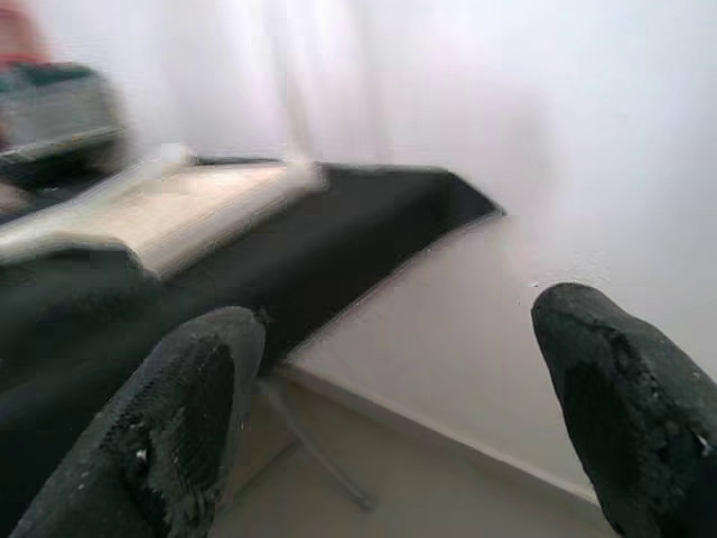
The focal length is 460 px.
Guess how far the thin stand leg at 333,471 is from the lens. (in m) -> The thin stand leg at 333,471 sits about 0.925 metres away.
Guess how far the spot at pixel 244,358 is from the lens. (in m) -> The spot at pixel 244,358 sits about 0.086 metres away.
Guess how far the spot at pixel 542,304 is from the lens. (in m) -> The spot at pixel 542,304 sits about 0.093 metres away.
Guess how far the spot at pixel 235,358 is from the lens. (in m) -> The spot at pixel 235,358 sits about 0.082 metres away.
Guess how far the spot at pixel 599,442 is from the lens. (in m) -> The spot at pixel 599,442 sits about 0.074 metres away.
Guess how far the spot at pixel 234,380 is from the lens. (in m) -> The spot at pixel 234,380 sits about 0.081 metres away.
